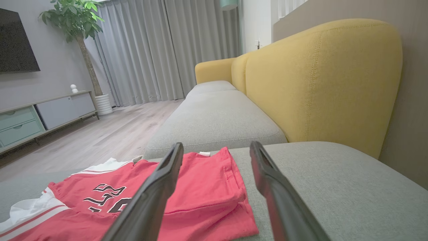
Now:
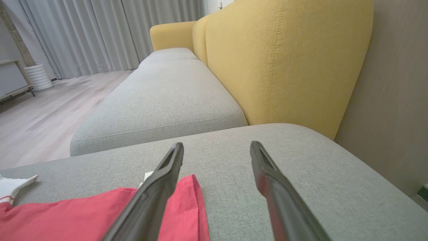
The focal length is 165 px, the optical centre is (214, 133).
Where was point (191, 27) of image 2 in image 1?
[230, 63]
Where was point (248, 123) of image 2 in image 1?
[289, 141]
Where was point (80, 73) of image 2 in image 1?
[134, 102]
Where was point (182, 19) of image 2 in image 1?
[222, 57]
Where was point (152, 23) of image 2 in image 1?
[196, 61]
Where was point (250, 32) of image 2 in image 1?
[290, 68]
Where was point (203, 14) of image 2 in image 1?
[241, 52]
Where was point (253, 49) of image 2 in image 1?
[293, 81]
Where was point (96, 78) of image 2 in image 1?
[147, 106]
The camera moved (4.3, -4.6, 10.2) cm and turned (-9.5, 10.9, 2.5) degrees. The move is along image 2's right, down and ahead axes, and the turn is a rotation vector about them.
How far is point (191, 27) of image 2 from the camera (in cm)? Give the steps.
In image 1: (230, 63)
Lens distortion: small
With the camera's turn undone = (230, 63) rotated by (9.5, -10.9, -2.5) degrees = (194, 28)
Shift in x = 194 − 191 = 3 px, too small to triangulate
Depth ≈ 223.9 cm
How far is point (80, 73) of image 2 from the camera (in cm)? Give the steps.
In image 1: (134, 102)
Lens distortion: small
With the camera's turn undone = (134, 102) rotated by (9.5, -10.9, -2.5) degrees = (83, 71)
Shift in x = 83 − 80 = 3 px, too small to triangulate
Depth ≈ 302.4 cm
